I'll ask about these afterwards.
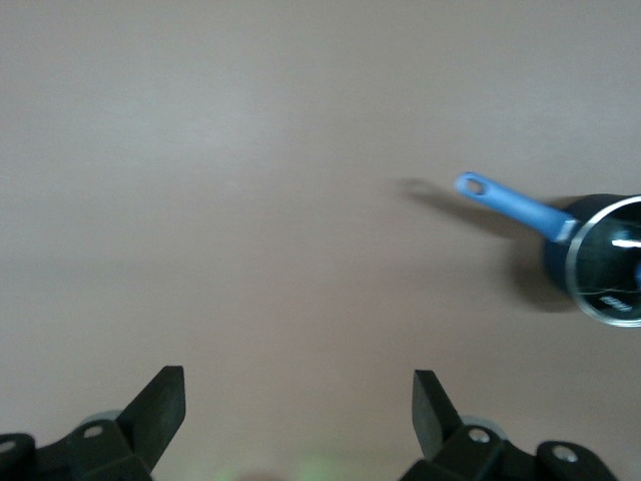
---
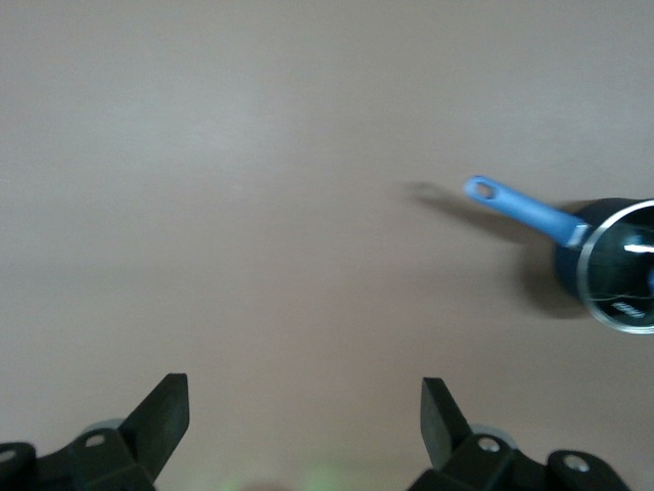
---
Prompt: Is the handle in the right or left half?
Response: Right.

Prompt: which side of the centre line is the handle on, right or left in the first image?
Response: Right.

